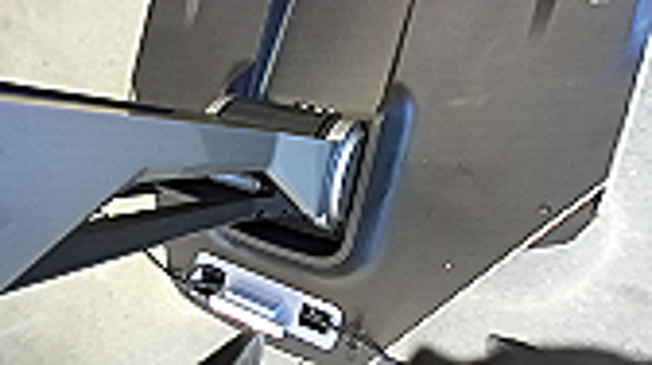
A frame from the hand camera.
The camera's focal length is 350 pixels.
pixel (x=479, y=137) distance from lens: 36.2 centimeters
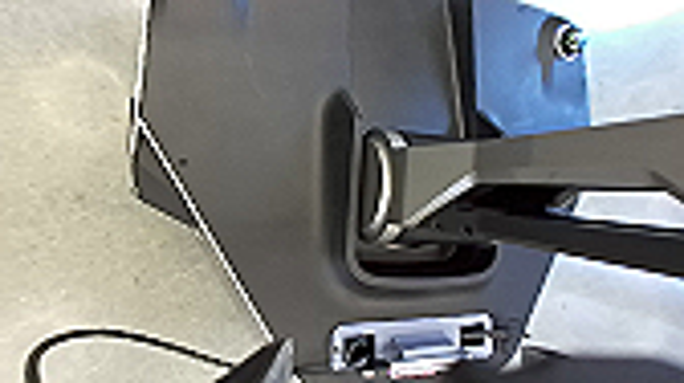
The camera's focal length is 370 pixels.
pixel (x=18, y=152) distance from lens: 59.1 centimeters
